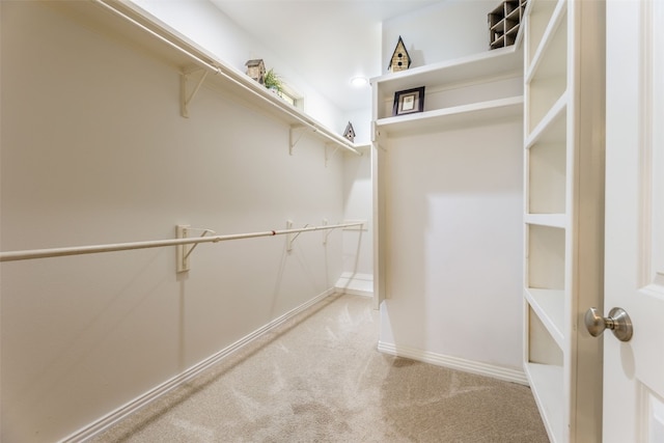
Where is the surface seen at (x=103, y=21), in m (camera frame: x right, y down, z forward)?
(-1.06, -0.93, 1.24)

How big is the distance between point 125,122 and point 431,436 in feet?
7.17

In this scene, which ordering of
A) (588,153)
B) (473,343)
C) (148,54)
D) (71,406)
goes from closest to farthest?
(588,153), (71,406), (148,54), (473,343)

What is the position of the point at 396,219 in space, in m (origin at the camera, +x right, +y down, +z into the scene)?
(0.49, -0.02, 2.01)

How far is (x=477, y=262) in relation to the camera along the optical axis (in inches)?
70.1

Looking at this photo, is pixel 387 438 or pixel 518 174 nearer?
pixel 387 438

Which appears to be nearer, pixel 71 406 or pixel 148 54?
pixel 71 406

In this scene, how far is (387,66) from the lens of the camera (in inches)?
80.0

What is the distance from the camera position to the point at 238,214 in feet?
6.87

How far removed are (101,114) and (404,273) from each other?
2.01m

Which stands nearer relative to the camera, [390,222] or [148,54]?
[148,54]

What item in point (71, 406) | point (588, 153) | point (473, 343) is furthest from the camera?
point (473, 343)

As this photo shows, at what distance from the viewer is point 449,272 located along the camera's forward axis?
1.86 meters

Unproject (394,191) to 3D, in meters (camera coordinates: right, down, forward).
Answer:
(0.47, -0.23, 2.01)

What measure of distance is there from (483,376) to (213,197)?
2173 millimetres

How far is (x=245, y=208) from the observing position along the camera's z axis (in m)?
2.16

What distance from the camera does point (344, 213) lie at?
3.77m

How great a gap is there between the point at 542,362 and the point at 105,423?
2.15 meters

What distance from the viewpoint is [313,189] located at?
122 inches

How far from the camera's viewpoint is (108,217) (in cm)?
134

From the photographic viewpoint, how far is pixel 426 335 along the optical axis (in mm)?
1929

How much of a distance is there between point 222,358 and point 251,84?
6.44ft

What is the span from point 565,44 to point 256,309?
2.46m
